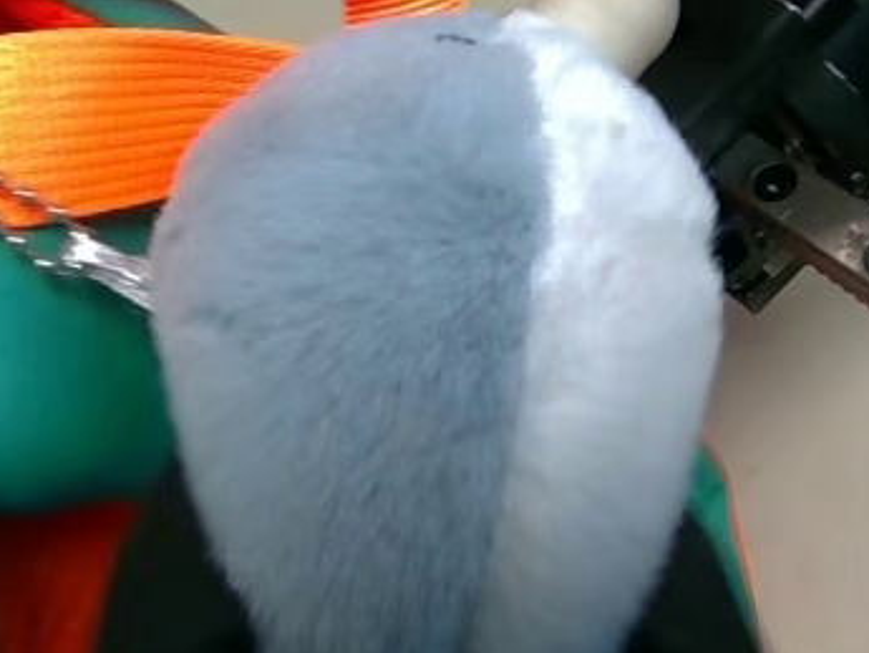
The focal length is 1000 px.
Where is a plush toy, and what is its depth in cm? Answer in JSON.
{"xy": [439, 291], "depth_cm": 7.8}
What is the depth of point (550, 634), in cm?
7.8
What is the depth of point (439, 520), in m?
0.08
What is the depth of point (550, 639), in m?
0.08
